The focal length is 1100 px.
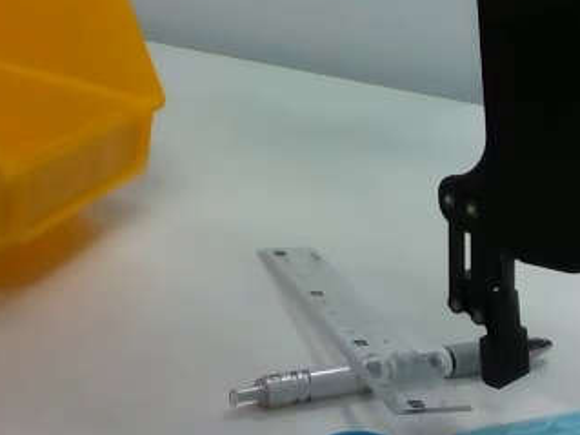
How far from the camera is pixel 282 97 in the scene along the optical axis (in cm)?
77.8

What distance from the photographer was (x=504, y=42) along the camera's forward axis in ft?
1.05

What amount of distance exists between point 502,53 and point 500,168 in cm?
3.6

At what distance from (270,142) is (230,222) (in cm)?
13.6

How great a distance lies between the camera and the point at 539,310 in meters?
0.52

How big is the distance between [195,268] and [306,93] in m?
0.31

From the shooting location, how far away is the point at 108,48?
52.1 centimetres

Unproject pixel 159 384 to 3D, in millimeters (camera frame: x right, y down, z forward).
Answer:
(-48, 61, 410)

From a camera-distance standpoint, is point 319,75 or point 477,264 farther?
point 319,75

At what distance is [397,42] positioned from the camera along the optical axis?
2.833ft

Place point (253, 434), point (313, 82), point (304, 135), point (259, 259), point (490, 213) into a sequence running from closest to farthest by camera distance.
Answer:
point (490, 213) → point (253, 434) → point (259, 259) → point (304, 135) → point (313, 82)

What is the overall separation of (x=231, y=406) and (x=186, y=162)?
9.69 inches

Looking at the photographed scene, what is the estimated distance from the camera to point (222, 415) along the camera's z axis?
1.310 feet

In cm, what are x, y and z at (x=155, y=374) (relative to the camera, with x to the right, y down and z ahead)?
(-5.0, 5.8, 41.8)

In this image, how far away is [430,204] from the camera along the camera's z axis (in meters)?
0.62

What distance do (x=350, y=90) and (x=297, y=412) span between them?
0.44m

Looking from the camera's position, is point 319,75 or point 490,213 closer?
point 490,213

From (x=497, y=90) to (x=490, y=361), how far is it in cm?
10.6

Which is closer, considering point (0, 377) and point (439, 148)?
point (0, 377)

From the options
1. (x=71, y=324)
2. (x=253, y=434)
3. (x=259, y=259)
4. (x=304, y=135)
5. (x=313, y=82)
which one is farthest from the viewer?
(x=313, y=82)

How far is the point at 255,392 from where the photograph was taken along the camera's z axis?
401 mm

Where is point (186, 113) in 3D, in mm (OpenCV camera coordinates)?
(-67, -67, 713)

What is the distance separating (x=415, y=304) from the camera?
1.656 ft
